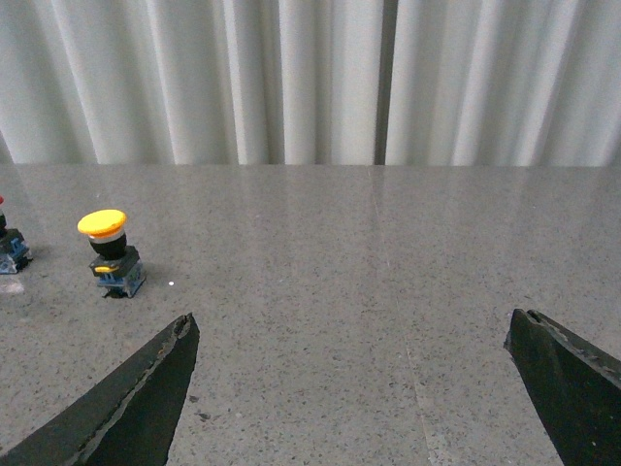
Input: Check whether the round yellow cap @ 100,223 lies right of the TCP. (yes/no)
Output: no
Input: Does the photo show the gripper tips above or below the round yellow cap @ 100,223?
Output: The gripper tips appear below the round yellow cap @ 100,223 in the photo.
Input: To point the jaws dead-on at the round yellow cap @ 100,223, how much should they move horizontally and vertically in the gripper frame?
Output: It's 0.189 m to the left and 0.085 m down.
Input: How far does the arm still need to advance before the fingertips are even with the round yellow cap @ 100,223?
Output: Close to 0.215 m.
